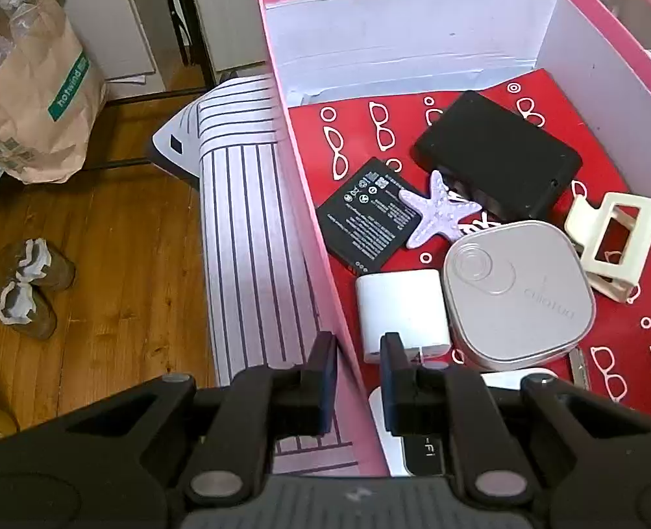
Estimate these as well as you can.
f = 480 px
Camera-to-surface at (117, 349) range?
37 inches
Which is nearer to us in this shot, the surface at (60, 215) or the surface at (320, 119)?
the surface at (320, 119)
Depth reading at the surface at (269, 184)?
12 inches
How far is the surface at (266, 256) from where the picture was taken?
11 inches
Can you tell how far the surface at (500, 182) is from the camera?
10 inches
What's the camera depth reading for the surface at (200, 351)?
37 inches
